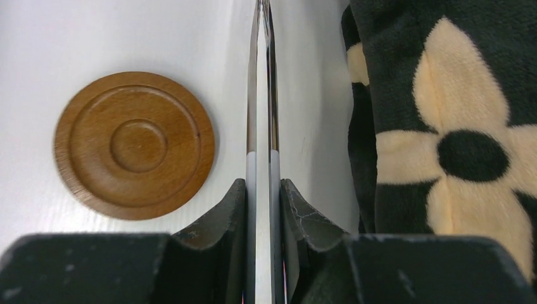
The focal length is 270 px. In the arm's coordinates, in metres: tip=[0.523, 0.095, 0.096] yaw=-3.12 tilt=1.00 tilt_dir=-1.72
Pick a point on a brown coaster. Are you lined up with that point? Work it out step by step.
Brown coaster: at (135, 142)
Spot straight below the gripper: (240, 181)
Offset right in the picture ≈ -0.079 m
Offset up in the picture ≈ 0.029 m
Picture right, in the arm's axes = (cos(yaw), sin(yaw)) = (cos(-3.12), sin(-3.12)) = (-1.000, -0.022)
Picture up, in the arm's axes = (-sin(yaw), cos(yaw)) = (0.022, -1.000)
Move = offset right · picture right + offset up · picture up = -0.079 · (-1.000, -0.022) + 0.029 · (0.022, -1.000) = (0.080, -0.027) m
New position = tip + move = (0.523, 0.095) + (0.080, -0.027) = (0.603, 0.068) m
Distance to move = √(0.080² + (-0.027)²) = 0.084 m
Lined up (within 0.02 m)? 0.084 ≥ 0.02, so no
